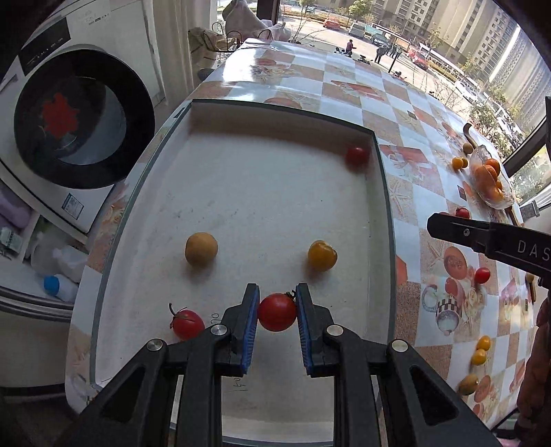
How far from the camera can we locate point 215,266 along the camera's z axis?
157mm

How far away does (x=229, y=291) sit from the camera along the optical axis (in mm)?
151

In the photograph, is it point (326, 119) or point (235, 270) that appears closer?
point (235, 270)

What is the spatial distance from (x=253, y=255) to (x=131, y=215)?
10.5cm

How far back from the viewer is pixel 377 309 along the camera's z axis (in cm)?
15.0

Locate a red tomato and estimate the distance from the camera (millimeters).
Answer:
(277, 312), 109 millimeters

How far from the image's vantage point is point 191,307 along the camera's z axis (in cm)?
14.3

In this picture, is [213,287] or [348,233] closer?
[213,287]

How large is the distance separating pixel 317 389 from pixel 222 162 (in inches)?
8.62

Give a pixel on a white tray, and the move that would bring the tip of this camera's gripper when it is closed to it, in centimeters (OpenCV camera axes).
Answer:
(261,193), offset (-1.4, -7.2, 5.6)

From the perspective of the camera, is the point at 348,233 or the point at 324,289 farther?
the point at 348,233

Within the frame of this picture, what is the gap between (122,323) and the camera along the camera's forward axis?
0.13 m

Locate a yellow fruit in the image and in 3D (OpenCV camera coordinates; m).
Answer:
[322,255], at (0.032, 0.015, 0.150)

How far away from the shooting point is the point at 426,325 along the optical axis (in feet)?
0.52

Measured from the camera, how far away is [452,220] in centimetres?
11.2

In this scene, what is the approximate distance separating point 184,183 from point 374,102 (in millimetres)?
330

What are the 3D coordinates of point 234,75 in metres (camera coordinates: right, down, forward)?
(-0.073, -0.268, 0.278)

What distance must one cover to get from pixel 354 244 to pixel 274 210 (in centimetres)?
7.7

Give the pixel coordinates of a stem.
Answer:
(171, 310)

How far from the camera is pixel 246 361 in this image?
6.7 centimetres

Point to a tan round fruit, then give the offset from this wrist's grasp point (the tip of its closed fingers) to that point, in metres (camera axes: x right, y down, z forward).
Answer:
[201, 248], offset (-0.052, -0.025, 0.009)

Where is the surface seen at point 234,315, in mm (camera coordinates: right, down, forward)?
(-20, 36, 89)

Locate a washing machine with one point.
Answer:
[75,117]
